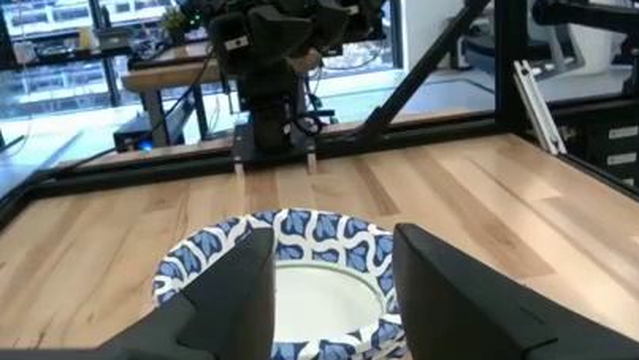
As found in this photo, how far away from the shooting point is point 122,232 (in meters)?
0.594

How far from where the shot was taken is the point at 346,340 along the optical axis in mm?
280

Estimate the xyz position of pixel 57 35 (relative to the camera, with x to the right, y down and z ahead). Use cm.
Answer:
(-219.3, -120.6, 409.8)

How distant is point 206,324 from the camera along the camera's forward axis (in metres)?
0.064

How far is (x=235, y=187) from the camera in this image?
2.267 ft

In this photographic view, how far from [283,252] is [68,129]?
465.6 centimetres

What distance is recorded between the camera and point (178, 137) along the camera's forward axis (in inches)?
97.40

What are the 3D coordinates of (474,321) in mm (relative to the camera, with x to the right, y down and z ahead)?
(21, 19, 72)

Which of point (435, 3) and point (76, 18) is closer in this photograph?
point (76, 18)

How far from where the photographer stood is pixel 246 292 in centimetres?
7.4

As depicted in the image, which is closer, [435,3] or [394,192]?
[394,192]

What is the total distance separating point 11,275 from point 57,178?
0.883 feet

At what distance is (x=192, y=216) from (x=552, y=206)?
403 millimetres

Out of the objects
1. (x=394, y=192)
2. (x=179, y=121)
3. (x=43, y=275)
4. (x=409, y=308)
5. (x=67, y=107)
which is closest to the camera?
(x=409, y=308)

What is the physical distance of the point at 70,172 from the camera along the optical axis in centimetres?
77.7

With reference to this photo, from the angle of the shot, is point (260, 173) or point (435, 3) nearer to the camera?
point (260, 173)

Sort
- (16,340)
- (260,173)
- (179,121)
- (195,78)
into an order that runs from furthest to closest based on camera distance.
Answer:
(179,121), (195,78), (260,173), (16,340)

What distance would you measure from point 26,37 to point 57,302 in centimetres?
444.6

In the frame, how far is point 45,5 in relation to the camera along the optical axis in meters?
4.051

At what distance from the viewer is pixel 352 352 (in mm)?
278

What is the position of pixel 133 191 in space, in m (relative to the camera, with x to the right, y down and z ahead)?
(-0.265, 0.016, 0.716)

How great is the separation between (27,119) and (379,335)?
494.8 cm

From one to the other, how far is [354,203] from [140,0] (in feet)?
13.569
